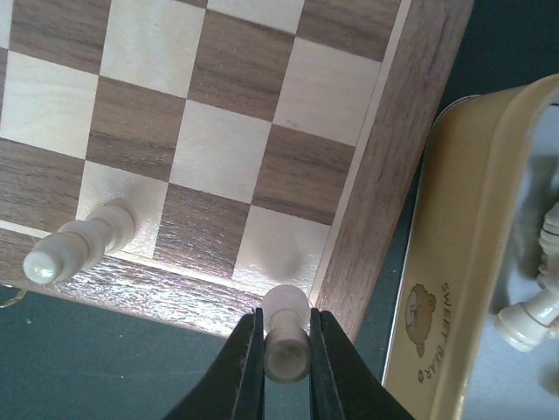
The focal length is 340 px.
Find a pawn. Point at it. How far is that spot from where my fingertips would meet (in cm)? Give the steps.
Where the fingertips would meet: pixel (285, 330), depth ≈ 9.6 cm
Pawn: pixel (72, 249), depth ≈ 9.1 cm
Ahead = object depth - fingertip depth = 9.1 - 9.6 = -0.5 cm
Right of the fingertips ≈ -5.7 cm
Down from the fingertips ≈ -2.3 cm
Total distance = sqrt(ahead^2 + right^2 + down^2) = sqrt((-0.5)^2 + (-5.7)^2 + (-2.3)^2) = 6.2 cm
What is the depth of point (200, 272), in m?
0.13
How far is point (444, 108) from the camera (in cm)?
14.2
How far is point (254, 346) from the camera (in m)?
0.07
